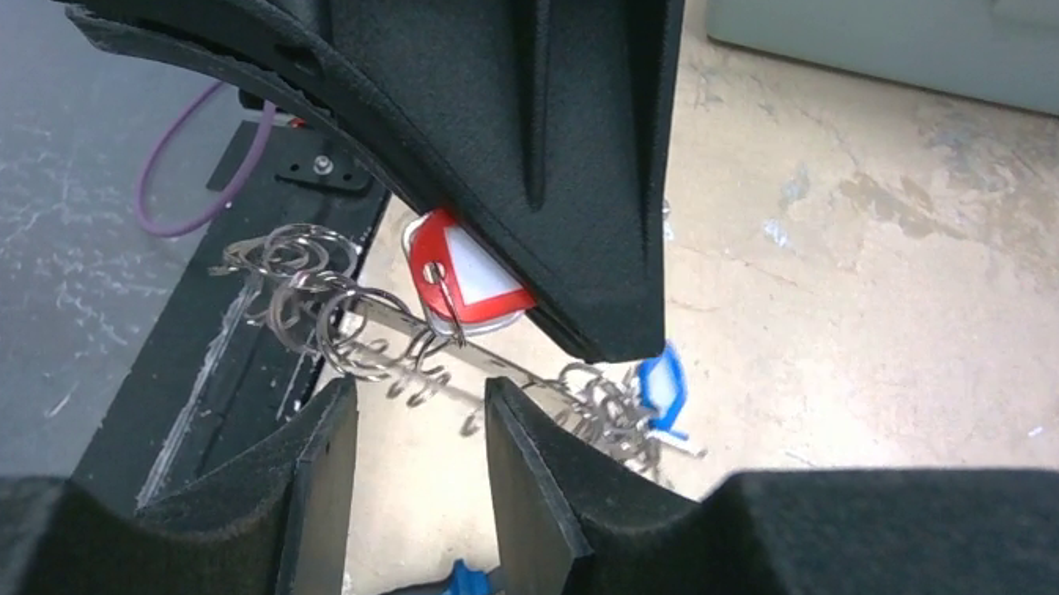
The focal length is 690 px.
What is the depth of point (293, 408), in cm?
39.6
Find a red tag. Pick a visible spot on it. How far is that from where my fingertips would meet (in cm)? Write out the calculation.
Where the fingertips would meet: pixel (420, 374), depth ≈ 14.8 cm
Red tag: pixel (464, 284), depth ≈ 12.1 cm
Forward = object depth - fingertip depth = 12.1 - 14.8 = -2.7 cm
Right of the fingertips ≈ 0.8 cm
Down from the fingertips ≈ -2.1 cm
Distance = √(forward² + right² + down²) = √((-2.7)² + 0.8² + (-2.1)²) = 3.5 cm
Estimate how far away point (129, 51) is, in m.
0.131
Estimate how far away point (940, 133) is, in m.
0.454
